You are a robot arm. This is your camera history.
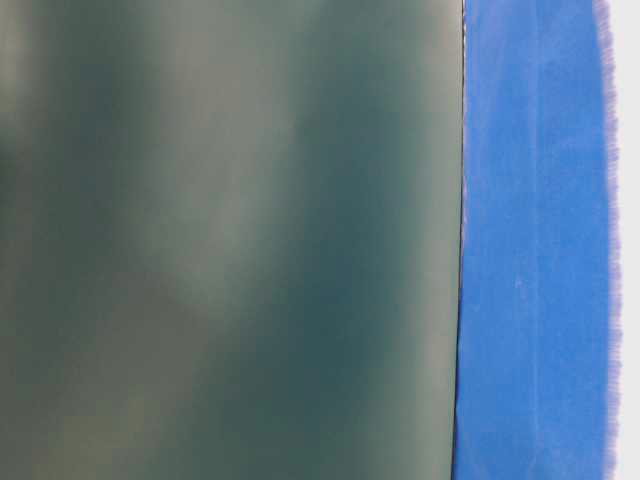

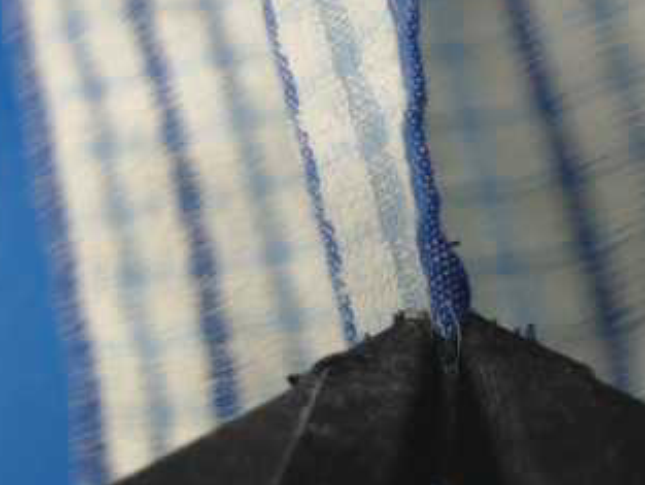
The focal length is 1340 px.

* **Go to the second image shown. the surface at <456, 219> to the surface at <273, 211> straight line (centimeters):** 3.3
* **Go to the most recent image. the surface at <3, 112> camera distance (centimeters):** 26.2
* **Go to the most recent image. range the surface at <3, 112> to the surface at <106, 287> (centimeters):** 4.4
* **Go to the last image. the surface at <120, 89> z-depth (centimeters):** 25.0
